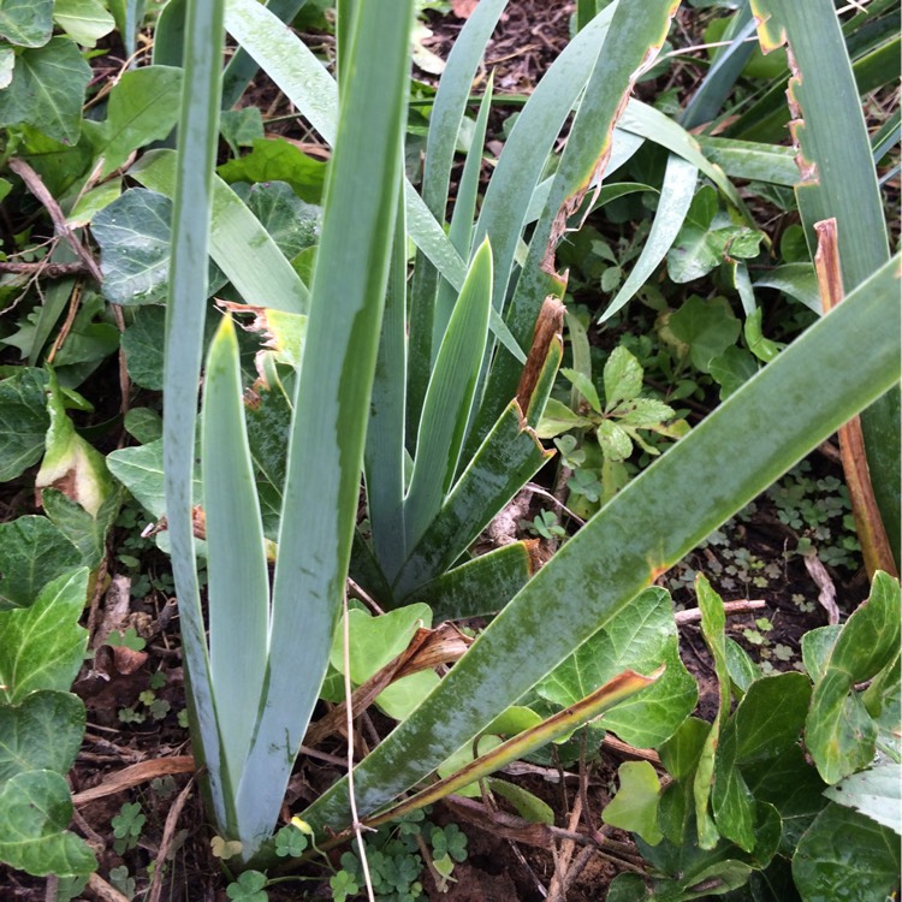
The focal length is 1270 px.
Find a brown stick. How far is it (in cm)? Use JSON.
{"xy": [55, 214], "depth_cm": 68.5}
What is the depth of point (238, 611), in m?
0.437
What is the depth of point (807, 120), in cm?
63.0
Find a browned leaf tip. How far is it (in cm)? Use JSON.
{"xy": [540, 346], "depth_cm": 54.9}
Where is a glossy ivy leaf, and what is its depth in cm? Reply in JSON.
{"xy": [753, 745], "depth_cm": 53.1}
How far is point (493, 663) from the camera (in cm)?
42.6
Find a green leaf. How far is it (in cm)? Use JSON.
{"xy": [223, 558], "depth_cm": 42.9}
